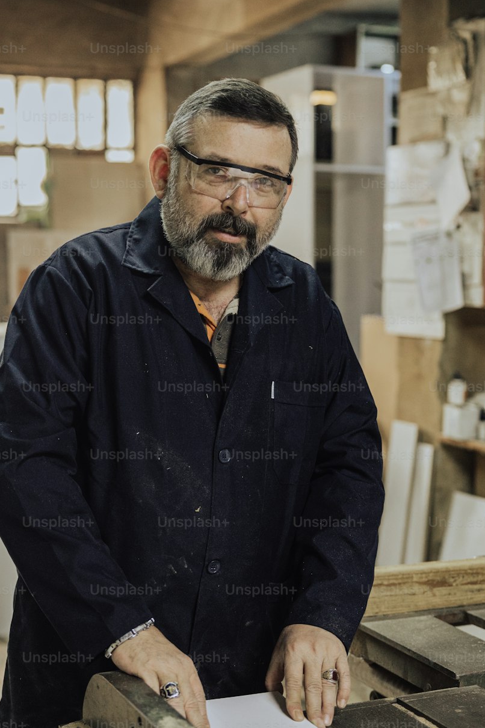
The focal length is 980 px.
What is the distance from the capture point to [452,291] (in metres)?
4.27

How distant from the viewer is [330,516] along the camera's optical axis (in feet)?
5.93

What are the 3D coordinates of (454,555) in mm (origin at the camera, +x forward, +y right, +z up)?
(4386, 937, -846)

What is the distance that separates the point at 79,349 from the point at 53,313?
7cm

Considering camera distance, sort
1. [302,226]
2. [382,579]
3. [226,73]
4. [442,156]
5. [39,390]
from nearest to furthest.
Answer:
[39,390] → [382,579] → [442,156] → [302,226] → [226,73]

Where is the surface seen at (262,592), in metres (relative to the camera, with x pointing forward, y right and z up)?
(1.83, 0.04, -0.42)

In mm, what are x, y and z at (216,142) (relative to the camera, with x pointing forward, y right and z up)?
(1662, -43, 376)

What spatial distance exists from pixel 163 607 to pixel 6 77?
7.01m

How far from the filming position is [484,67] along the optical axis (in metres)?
4.04

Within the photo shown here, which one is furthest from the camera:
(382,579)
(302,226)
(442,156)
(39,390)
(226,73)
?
(226,73)

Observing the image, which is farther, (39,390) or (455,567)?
(455,567)

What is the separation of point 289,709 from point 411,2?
3.77m

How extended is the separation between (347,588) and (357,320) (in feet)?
15.8

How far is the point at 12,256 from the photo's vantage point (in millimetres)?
7704

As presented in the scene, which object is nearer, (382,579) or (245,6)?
(382,579)

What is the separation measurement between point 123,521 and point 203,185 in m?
0.60

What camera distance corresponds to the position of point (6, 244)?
7.79m

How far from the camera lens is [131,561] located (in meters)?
1.71

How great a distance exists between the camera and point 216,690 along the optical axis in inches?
71.2

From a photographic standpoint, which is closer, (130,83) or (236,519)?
(236,519)

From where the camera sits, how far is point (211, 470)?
173cm

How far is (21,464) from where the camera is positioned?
5.14ft

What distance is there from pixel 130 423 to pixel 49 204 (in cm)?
645
